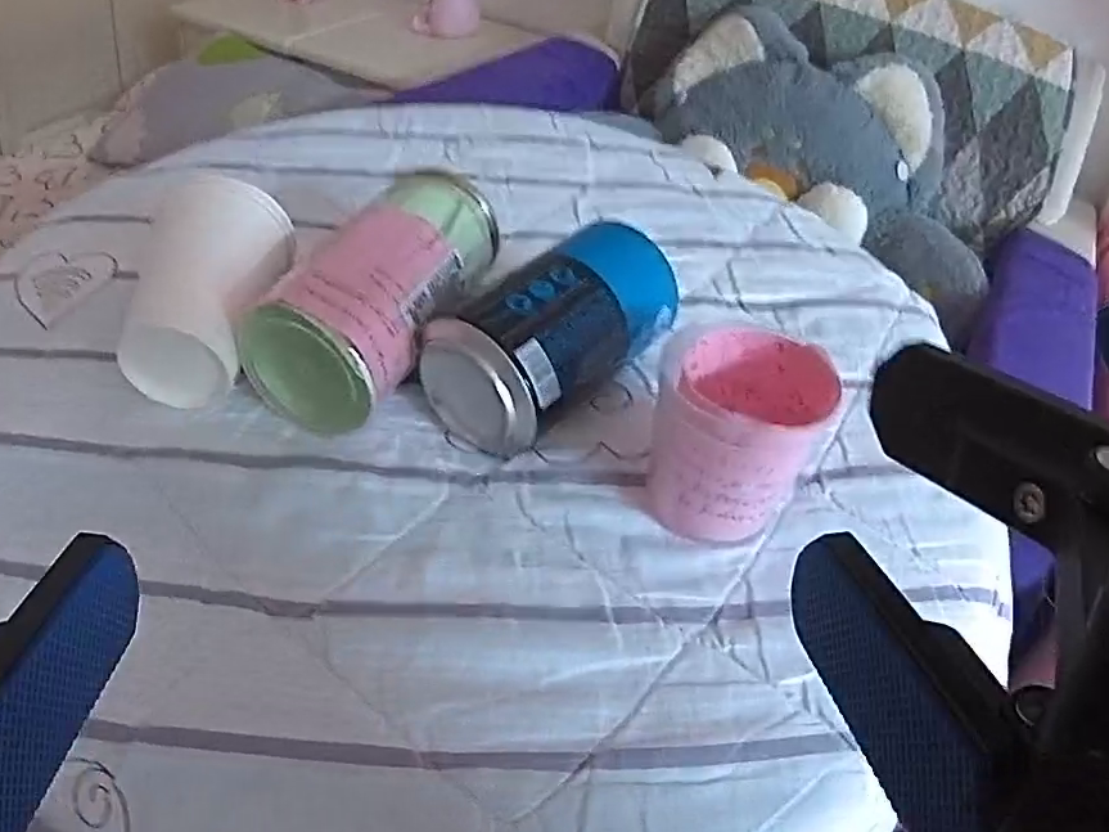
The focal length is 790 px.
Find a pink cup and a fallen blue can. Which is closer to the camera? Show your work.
Pink cup: at (742, 431), depth ≈ 25.6 cm
Fallen blue can: at (555, 334), depth ≈ 31.4 cm
Compare the depths: 25.6 < 31.4
Answer: pink cup
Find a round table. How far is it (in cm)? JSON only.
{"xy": [427, 701], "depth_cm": 23.7}
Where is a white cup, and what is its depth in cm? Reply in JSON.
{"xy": [202, 289], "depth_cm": 33.0}
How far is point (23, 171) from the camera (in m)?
1.451
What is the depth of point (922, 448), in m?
0.101
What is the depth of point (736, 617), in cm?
26.5
